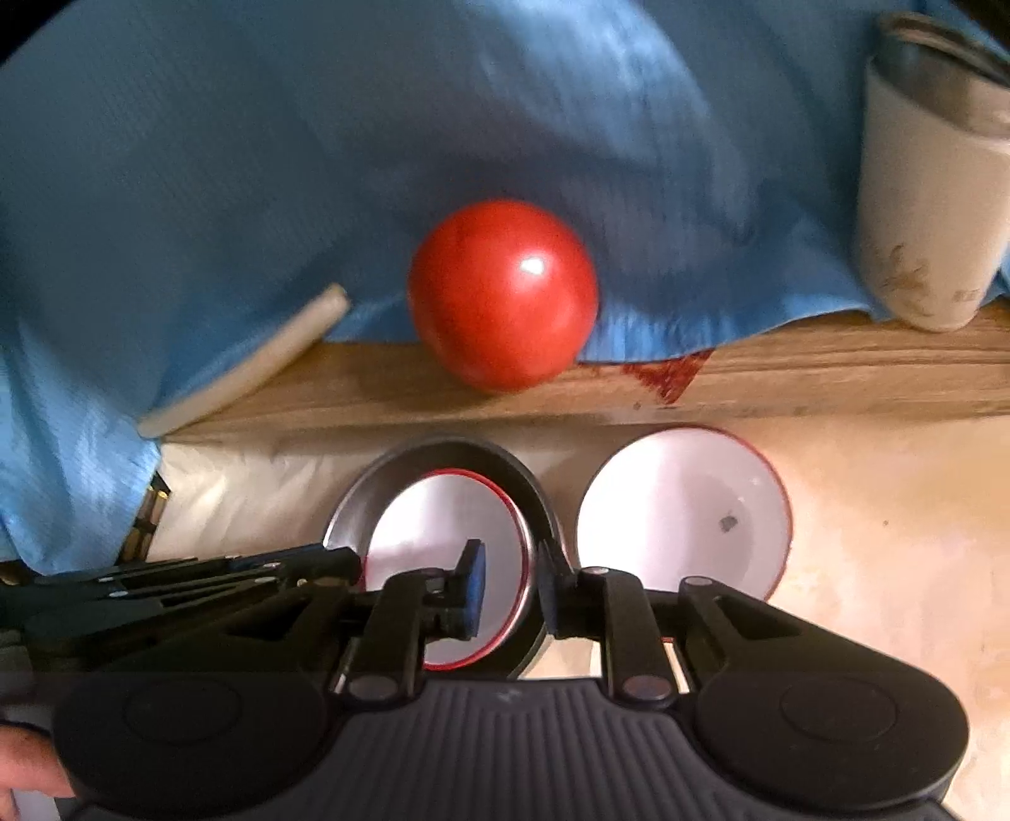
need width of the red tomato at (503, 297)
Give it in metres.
0.06 metres.
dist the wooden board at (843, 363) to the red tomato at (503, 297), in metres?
0.12 metres.
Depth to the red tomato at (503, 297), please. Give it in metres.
0.14 metres.
